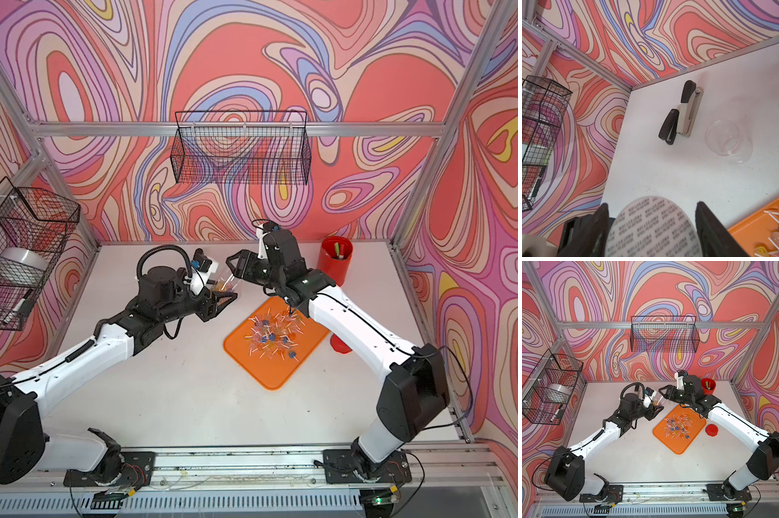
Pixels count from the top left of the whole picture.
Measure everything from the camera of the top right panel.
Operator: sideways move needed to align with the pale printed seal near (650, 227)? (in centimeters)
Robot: It's 0.2 cm left.
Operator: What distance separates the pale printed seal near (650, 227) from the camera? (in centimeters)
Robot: I'd estimate 7.7 cm.
